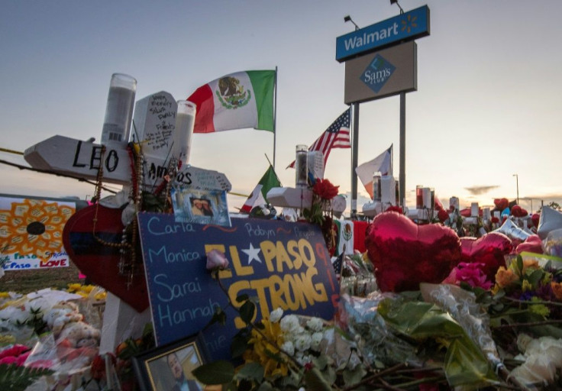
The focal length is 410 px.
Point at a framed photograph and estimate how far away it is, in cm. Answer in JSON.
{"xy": [200, 206], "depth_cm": 123.3}
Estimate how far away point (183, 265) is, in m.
1.10
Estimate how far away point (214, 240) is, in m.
1.21
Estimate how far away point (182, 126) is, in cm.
135.8
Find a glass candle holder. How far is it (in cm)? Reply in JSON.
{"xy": [119, 108], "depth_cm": 120.3}
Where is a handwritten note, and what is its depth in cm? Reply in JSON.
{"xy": [250, 273], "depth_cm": 124.3}
